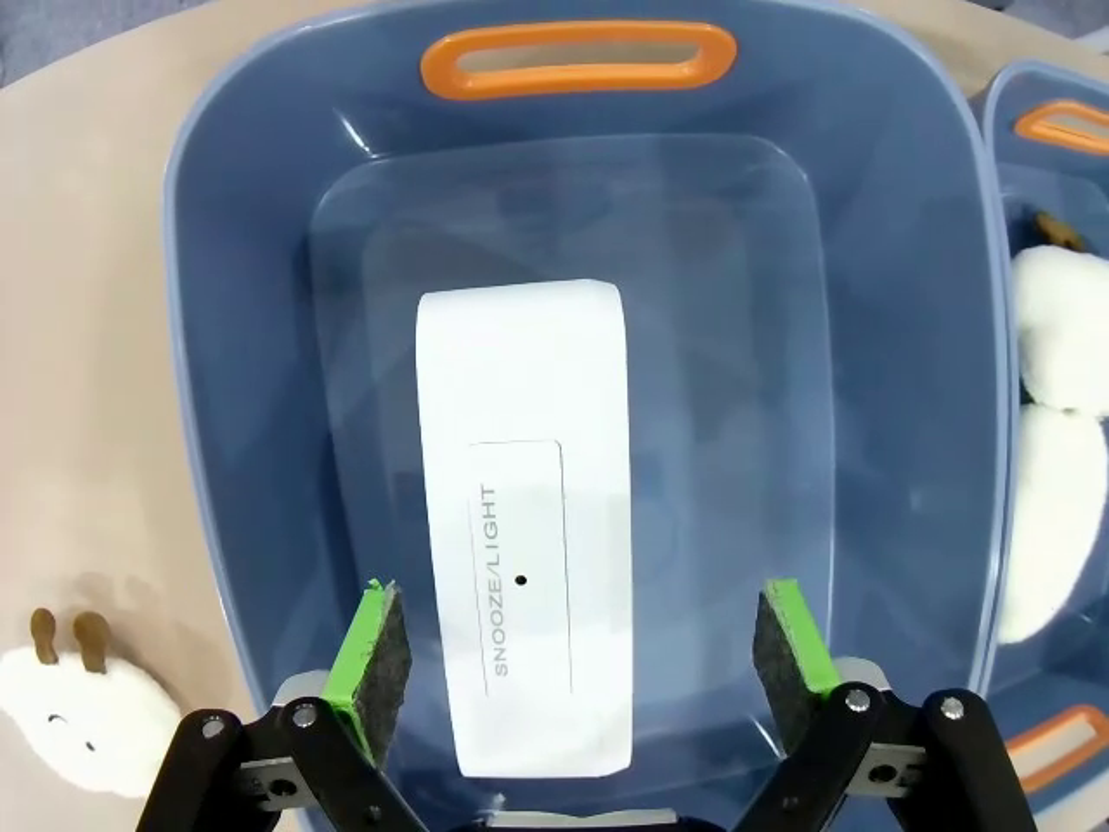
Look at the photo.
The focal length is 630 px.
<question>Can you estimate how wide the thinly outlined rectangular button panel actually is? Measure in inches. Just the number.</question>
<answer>0.8</answer>
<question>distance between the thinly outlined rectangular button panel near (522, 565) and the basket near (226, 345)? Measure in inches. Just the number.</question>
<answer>3.5</answer>
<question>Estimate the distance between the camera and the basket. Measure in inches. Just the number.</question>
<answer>5.4</answer>
